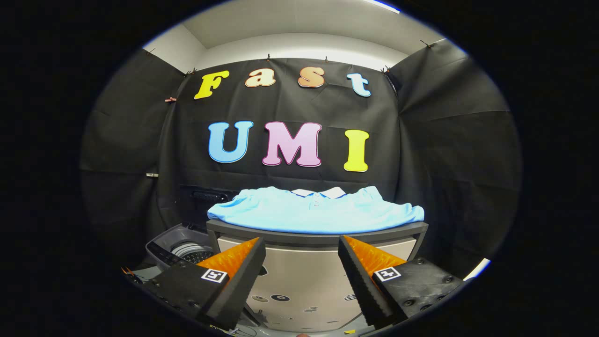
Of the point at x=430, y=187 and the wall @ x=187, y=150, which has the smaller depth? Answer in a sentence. In this photo, of the point at x=430, y=187 and the wall @ x=187, y=150, the one closer to the camera is the point at x=430, y=187.
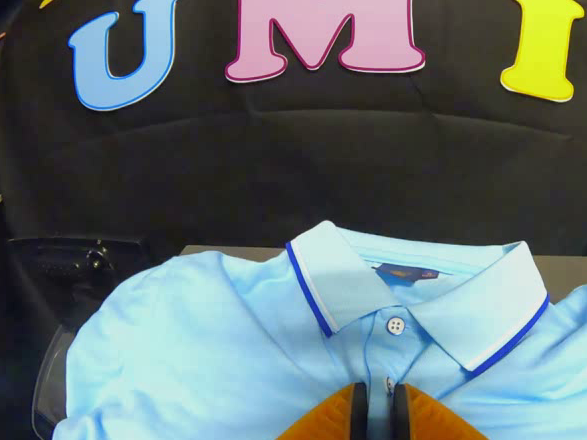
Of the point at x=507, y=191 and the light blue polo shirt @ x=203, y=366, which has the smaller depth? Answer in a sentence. In this photo, of the point at x=507, y=191 and the light blue polo shirt @ x=203, y=366, the one closer to the camera is the light blue polo shirt @ x=203, y=366.
